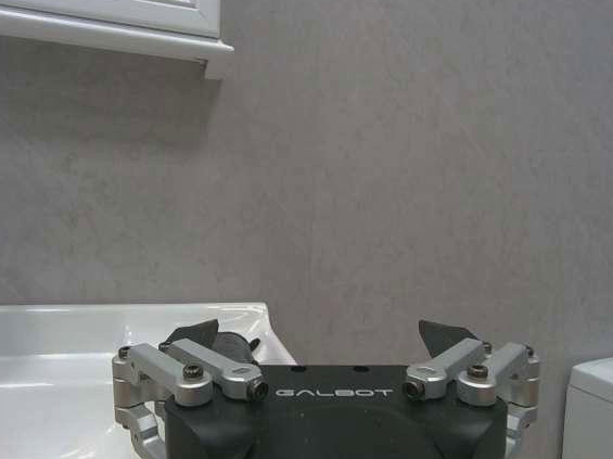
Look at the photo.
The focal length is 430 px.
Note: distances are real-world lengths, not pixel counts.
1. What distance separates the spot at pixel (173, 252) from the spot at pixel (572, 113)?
0.855 metres
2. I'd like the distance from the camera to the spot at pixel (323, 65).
0.728 metres
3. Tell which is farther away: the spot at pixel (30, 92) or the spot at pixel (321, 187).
the spot at pixel (321, 187)
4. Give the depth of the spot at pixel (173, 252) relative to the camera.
0.666 metres
